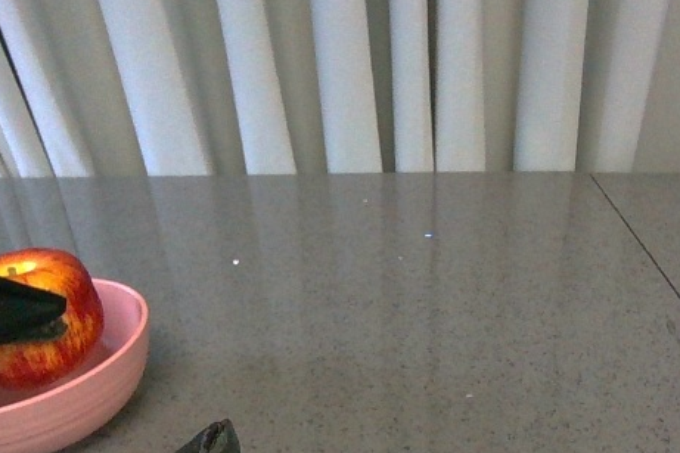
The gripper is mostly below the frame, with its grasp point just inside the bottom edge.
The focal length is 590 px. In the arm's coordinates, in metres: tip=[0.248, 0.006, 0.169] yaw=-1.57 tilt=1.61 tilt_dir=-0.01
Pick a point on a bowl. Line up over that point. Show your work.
Bowl: pixel (58, 412)
Going straight down, the gripper lands: below the picture
Error right in the picture ≈ -0.171 m
Error up in the picture ≈ 0.132 m
Picture right, in the arm's axes = (cos(yaw), sin(yaw)) = (cos(-1.57), sin(-1.57)) = (0.001, -1.000)
Picture up, in the arm's axes = (-sin(yaw), cos(yaw)) = (1.000, 0.001)
Move = error right × picture right + error up × picture up = -0.171 × (0.001, -1.000) + 0.132 × (1.000, 0.001) = (0.132, 0.171) m
Target = tip + move = (0.248, 0.006) + (0.132, 0.171) = (0.380, 0.177) m
Distance to move = √(0.132² + 0.171²) = 0.216 m
Lined up to begin with (within 0.02 m)? 0.216 ≥ 0.02, so no
